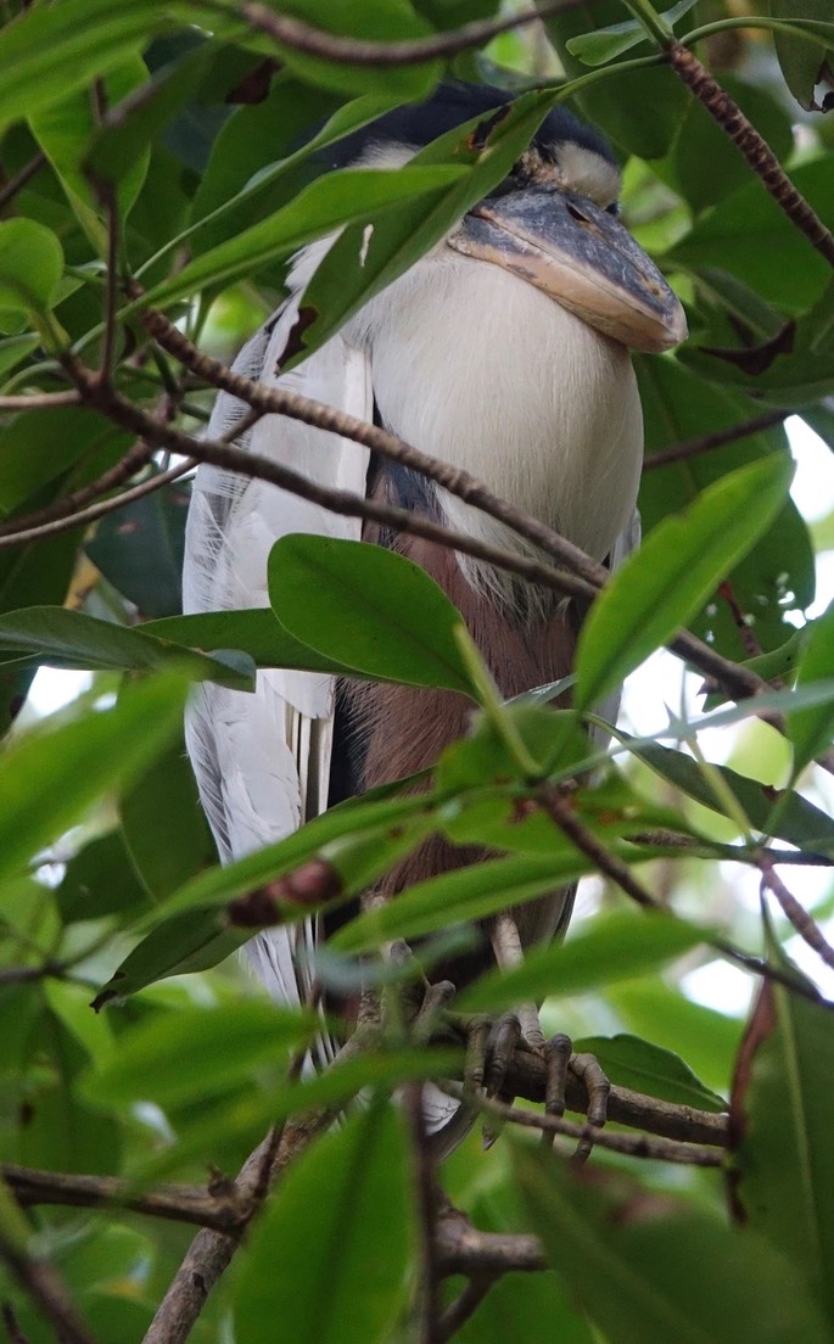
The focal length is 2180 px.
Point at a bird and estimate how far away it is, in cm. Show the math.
Location: (465, 404)
Endpoints: (272, 994), (563, 106)
Size in the image = √((563 - 272)² + (994 - 106)²) = 934 px
Physical size ≈ 41.6 cm
Depth = focal length × physical size / size in the image = 2180 × 41.6 / 934 = 97.1 cm
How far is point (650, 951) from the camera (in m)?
0.507
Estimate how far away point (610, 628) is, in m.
0.545
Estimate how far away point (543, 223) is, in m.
0.979
